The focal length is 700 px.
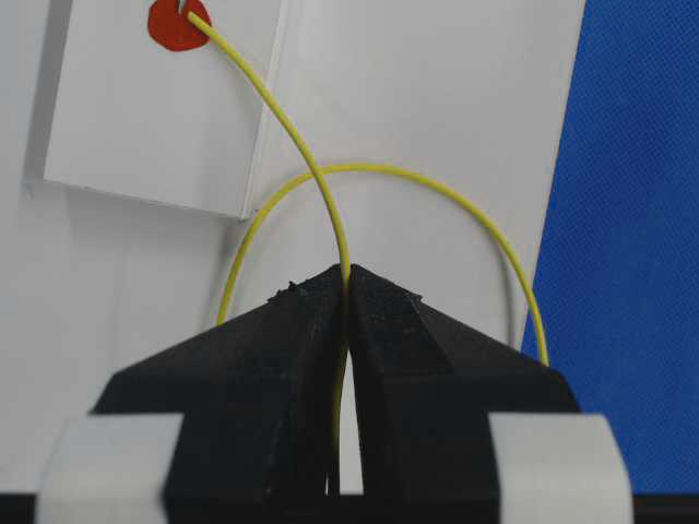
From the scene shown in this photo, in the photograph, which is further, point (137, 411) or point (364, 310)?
point (364, 310)

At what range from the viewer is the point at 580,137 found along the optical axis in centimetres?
22.0

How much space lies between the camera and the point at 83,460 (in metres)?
0.066

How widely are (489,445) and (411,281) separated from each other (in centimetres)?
14.6

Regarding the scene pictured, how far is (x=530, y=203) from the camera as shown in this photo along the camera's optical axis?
21.5cm

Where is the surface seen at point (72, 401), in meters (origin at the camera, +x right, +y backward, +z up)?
(-0.080, -0.211, -0.044)

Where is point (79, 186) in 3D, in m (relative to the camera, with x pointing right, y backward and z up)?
(-0.071, -0.191, 0.020)

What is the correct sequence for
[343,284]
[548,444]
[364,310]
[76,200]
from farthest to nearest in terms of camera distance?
[76,200]
[343,284]
[364,310]
[548,444]

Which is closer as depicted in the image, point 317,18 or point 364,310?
point 364,310

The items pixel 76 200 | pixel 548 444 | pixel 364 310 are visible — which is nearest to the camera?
pixel 548 444

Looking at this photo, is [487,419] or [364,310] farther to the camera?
[364,310]

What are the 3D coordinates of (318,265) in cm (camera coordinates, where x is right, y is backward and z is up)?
(-0.6, -21.2, -0.3)

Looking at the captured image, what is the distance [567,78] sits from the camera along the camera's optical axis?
215 mm

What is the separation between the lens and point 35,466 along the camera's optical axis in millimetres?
211

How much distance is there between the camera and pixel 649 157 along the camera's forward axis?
22.2 cm

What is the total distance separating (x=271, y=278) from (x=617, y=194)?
113 mm

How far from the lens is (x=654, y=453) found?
223 mm

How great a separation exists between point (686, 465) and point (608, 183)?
0.095 meters

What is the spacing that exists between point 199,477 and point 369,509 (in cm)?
2.2

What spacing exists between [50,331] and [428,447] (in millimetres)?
170

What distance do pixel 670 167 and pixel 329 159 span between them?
0.110 m

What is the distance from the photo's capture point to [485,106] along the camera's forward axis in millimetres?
213

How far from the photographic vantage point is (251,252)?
0.211 m
